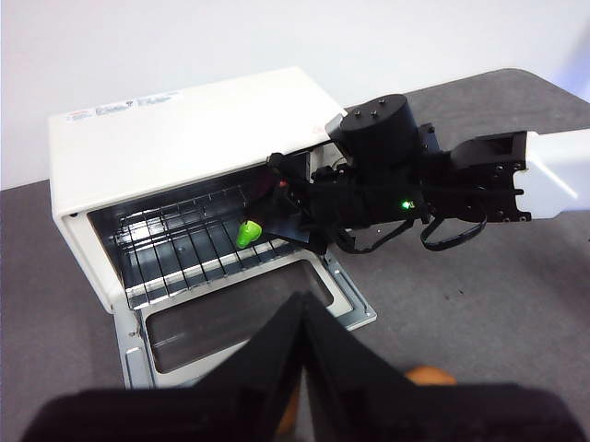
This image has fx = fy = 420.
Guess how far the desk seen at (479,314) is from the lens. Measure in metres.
0.563 m
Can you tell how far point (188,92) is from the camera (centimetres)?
59.0 cm
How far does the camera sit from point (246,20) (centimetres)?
75.0 cm
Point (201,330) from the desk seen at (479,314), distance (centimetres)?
37.1 cm
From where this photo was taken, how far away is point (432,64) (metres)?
0.999 m
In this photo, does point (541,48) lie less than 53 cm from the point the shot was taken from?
no
